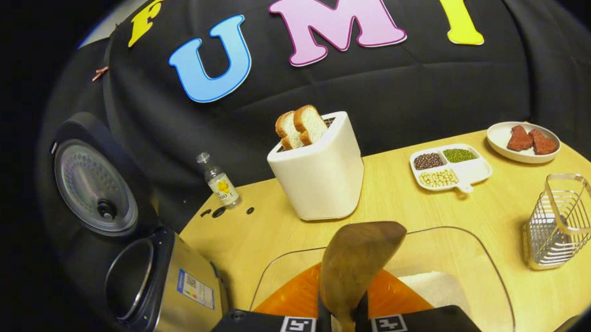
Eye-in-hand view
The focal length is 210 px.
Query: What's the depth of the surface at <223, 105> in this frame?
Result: Roughly 62.8 centimeters.
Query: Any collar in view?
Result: No.
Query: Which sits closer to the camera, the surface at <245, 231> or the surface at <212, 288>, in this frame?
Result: The surface at <212, 288>.
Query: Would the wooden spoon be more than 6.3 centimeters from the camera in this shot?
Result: Yes.
